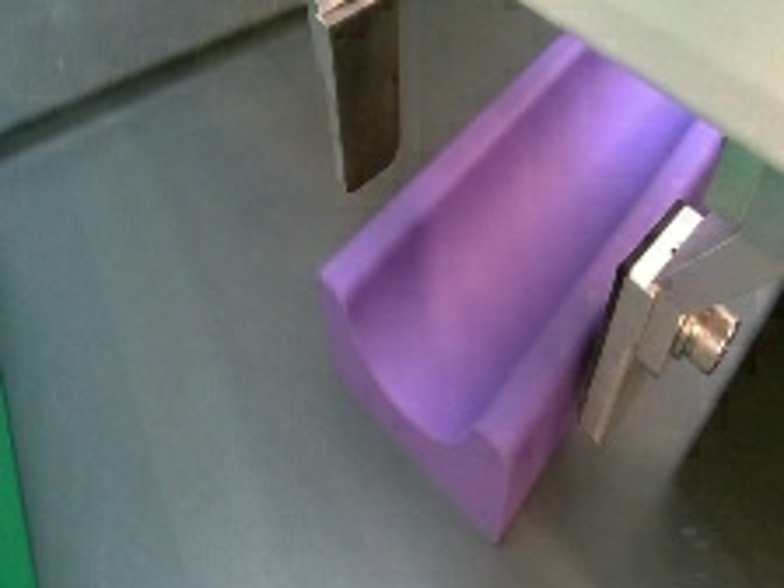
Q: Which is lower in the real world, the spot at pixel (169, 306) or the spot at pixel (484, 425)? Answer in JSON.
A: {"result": "spot at pixel (169, 306)"}
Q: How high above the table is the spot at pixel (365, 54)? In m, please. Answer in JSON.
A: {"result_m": 0.051}
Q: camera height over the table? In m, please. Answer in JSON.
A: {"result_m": 0.132}
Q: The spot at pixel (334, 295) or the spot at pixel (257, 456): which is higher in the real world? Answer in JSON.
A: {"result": "spot at pixel (334, 295)"}
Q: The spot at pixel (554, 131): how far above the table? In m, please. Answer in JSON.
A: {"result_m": 0.025}
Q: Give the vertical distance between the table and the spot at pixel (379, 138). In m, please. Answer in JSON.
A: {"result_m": 0.031}
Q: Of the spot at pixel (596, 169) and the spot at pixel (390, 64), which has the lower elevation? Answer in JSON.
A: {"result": "spot at pixel (596, 169)"}
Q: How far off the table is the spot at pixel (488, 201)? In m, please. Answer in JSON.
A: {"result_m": 0.025}
